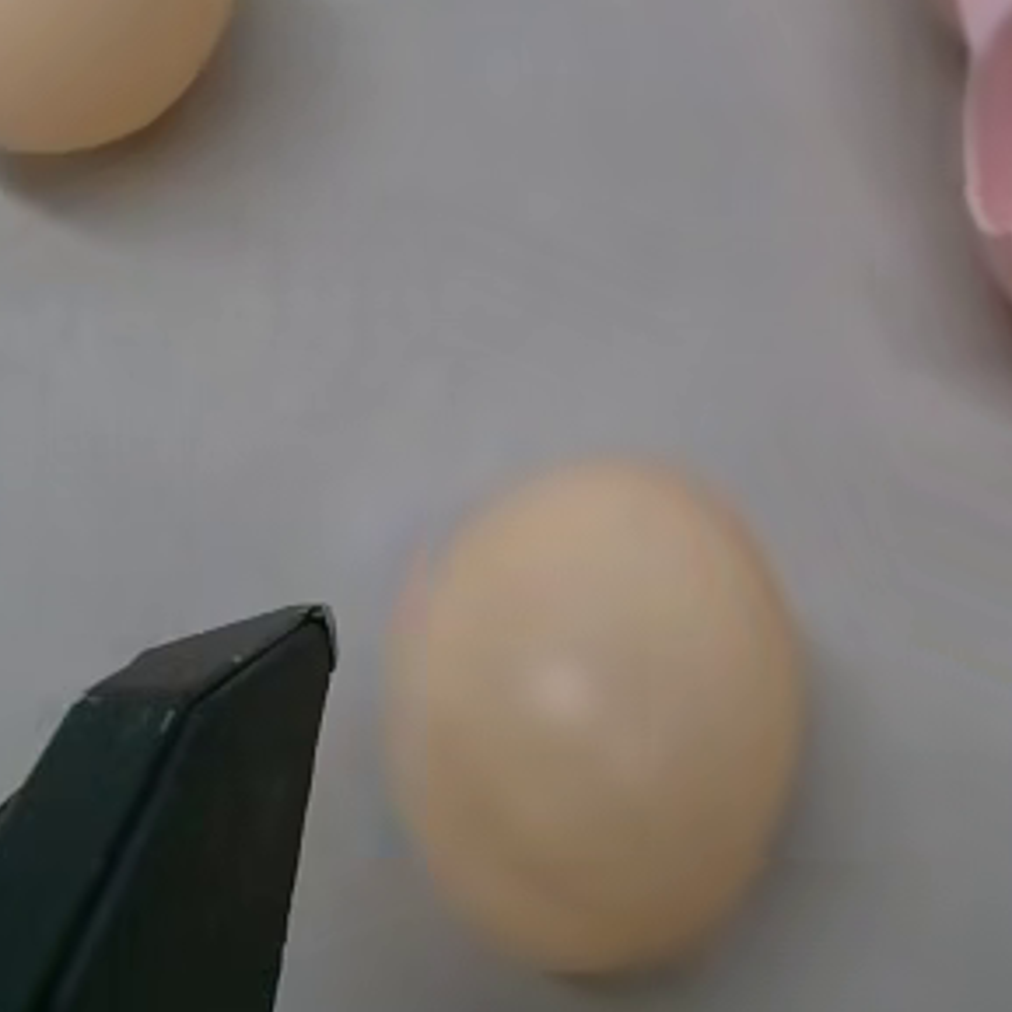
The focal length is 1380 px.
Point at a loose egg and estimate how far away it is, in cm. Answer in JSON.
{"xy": [593, 712], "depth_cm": 11.7}
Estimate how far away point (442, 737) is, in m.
0.122
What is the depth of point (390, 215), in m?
0.170
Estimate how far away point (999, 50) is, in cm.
17.2
